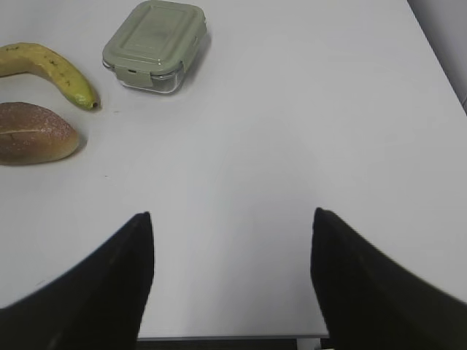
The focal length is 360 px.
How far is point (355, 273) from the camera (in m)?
0.085
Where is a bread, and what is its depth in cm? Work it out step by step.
Pixel: (33, 133)
Edge pixels: (40, 106), (40, 163)
Size in the image = 163 - 106 = 57 px
True size ≈ 6.2 cm
Depth = focal length * true size / size in the image = 360 * 6.2 / 57 = 39.2 cm
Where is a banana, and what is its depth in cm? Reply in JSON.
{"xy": [51, 66], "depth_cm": 46.0}
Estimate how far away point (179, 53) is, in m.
0.440
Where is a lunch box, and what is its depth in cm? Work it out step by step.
Pixel: (155, 44)
Edge pixels: (120, 26), (193, 62)
Size in the image = sqrt((193 - 120)^2 + (62 - 26)^2) = 81 px
True size ≈ 10.4 cm
Depth = focal length * true size / size in the image = 360 * 10.4 / 81 = 46.2 cm
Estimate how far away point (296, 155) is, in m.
0.419
